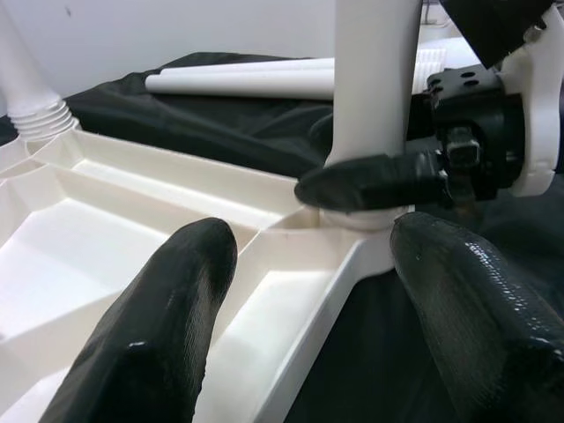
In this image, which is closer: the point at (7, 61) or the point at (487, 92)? The point at (487, 92)
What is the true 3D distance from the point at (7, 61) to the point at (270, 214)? ~10.9 inches
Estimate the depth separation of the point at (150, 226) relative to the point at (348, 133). ~3.5 inches
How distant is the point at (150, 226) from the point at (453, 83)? ~8.1 inches
